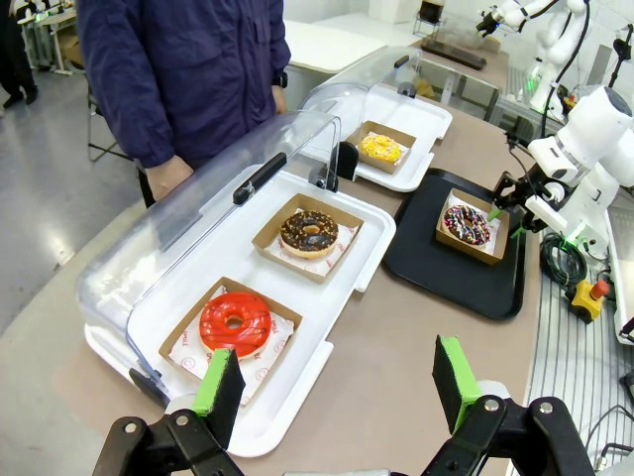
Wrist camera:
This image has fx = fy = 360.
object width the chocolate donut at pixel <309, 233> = 9.0 cm
